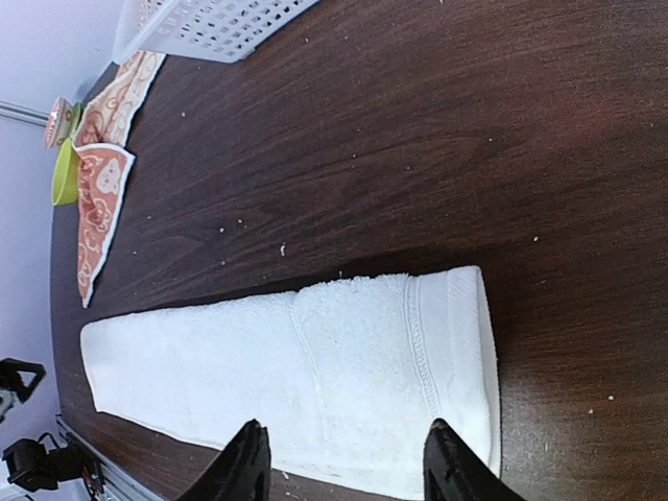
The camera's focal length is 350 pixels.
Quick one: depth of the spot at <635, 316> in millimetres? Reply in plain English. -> 119 millimeters.
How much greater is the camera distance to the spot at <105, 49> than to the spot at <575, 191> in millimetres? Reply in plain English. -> It's 381 millimeters deeper.
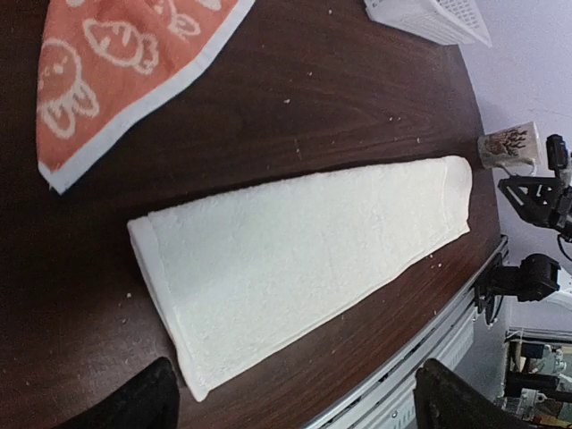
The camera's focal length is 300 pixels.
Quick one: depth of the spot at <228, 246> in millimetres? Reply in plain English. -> 200 millimeters.
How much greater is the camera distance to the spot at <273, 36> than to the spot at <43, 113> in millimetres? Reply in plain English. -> It's 119 millimeters deeper.
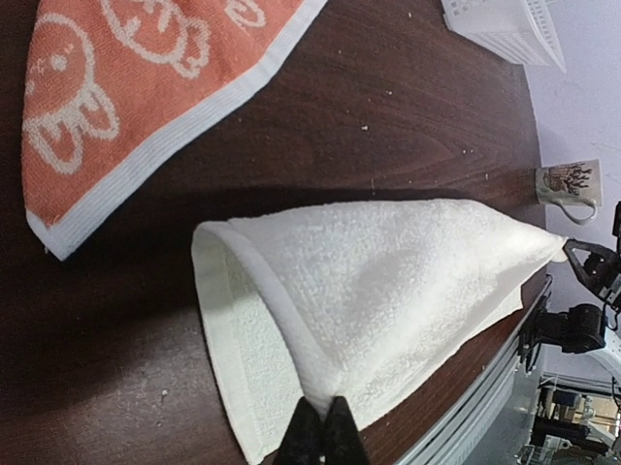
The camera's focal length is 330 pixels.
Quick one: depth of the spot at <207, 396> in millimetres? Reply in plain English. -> 141 millimeters.
